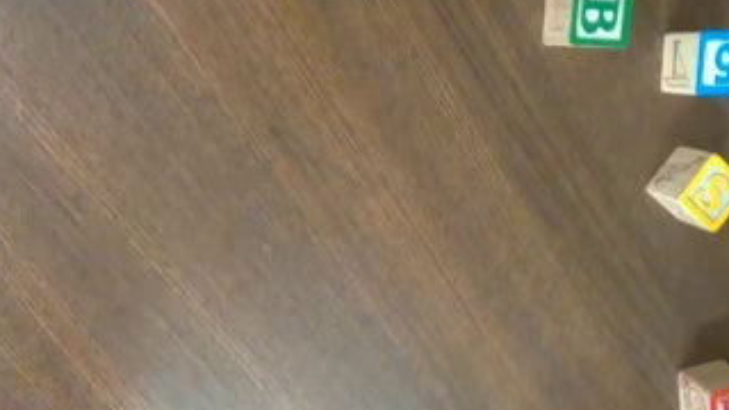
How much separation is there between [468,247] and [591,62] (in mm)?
112

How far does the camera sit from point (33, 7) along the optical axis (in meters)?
0.323

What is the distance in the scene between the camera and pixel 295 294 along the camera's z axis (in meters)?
0.370

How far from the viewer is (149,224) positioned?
1.150 ft

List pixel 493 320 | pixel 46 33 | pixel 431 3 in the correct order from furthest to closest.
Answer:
1. pixel 493 320
2. pixel 431 3
3. pixel 46 33

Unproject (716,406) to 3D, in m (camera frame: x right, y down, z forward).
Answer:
(0.193, 0.111, 0.395)

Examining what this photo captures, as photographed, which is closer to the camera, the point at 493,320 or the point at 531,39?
the point at 531,39

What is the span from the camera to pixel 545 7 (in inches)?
14.31

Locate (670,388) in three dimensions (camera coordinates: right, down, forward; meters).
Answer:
(0.179, 0.107, 0.423)

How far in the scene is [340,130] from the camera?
1.175ft

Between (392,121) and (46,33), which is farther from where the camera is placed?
(392,121)

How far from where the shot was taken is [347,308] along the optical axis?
37.6cm

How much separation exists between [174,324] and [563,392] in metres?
0.216

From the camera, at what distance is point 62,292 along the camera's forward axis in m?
0.349

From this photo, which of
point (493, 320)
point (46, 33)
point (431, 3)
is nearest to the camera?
point (46, 33)

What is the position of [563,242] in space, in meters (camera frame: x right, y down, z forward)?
(0.106, 0.020, 0.391)

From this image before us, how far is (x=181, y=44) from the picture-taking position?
337mm

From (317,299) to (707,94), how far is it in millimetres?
216

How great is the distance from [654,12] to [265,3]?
7.69 inches

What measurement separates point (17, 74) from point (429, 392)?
253 mm

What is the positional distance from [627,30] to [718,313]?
0.596 ft

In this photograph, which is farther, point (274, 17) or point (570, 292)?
point (570, 292)

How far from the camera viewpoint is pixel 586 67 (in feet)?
1.228
